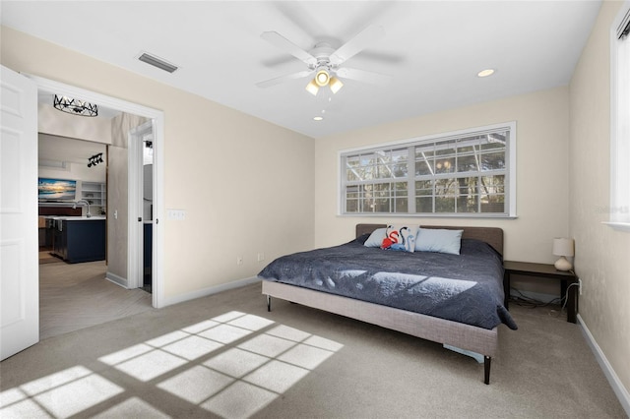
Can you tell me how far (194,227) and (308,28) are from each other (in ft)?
8.20

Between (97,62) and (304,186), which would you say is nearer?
(97,62)

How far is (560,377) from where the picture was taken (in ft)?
5.84

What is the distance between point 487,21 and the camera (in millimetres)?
2080

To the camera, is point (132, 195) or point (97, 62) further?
point (132, 195)

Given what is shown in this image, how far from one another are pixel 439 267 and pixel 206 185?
2818mm

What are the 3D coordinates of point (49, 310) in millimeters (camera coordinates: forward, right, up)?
(2938, -2799, -1065)

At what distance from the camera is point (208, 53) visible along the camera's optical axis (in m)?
2.52

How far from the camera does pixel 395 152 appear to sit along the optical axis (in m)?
4.53

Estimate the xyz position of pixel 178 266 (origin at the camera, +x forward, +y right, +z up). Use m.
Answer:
(3.25, -1.59, -0.66)

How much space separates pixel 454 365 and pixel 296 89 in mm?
3051

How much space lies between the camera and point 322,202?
5.24 metres

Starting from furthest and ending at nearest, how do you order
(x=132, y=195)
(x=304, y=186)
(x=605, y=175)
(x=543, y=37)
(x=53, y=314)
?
(x=304, y=186) > (x=132, y=195) > (x=53, y=314) > (x=543, y=37) > (x=605, y=175)

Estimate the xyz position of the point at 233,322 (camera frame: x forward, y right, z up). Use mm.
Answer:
(2662, -777, -1078)

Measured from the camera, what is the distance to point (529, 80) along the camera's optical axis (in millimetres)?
3020

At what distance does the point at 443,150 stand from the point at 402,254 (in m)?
1.83

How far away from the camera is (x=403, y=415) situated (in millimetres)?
1450

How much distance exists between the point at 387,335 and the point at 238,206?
8.46 ft

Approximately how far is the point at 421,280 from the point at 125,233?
3998 mm

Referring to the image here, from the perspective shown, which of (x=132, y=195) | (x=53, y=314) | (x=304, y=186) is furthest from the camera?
(x=304, y=186)

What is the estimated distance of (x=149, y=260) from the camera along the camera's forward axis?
450 cm

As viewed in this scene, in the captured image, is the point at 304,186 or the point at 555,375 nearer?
the point at 555,375

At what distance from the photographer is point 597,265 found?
6.77 ft
